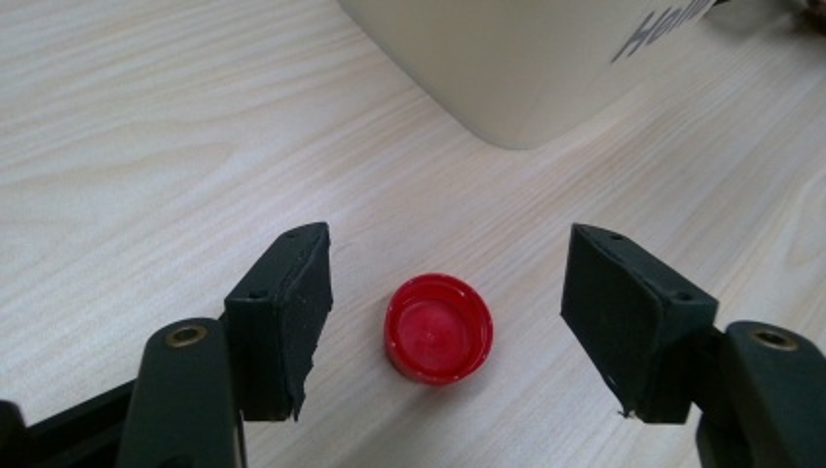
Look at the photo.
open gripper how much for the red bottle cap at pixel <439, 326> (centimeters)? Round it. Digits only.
3
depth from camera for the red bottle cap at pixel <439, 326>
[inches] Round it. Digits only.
5
